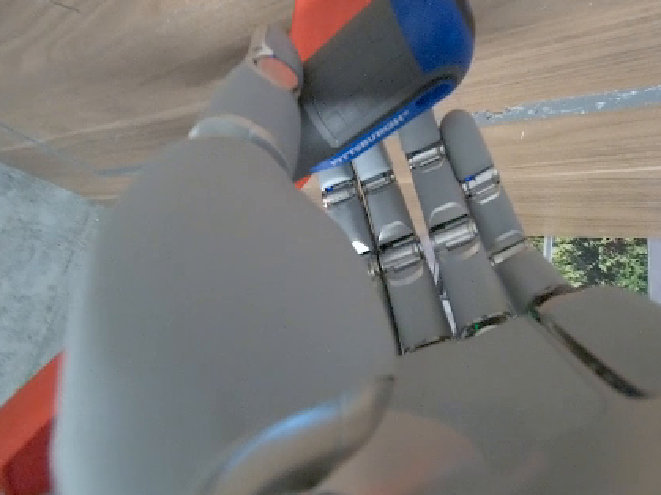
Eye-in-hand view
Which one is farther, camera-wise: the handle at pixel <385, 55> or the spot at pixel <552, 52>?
The farther one is the spot at pixel <552, 52>.
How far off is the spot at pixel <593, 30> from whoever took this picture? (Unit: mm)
Close to 194 mm.
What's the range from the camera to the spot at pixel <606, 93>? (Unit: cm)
Depth: 22.9 cm.
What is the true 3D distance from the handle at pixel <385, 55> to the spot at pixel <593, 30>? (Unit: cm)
About 18.4 cm, straight-line.
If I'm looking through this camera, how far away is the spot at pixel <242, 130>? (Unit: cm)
Estimated at 8.5 cm.
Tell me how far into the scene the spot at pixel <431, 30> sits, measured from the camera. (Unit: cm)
Roughly 9.4 cm.
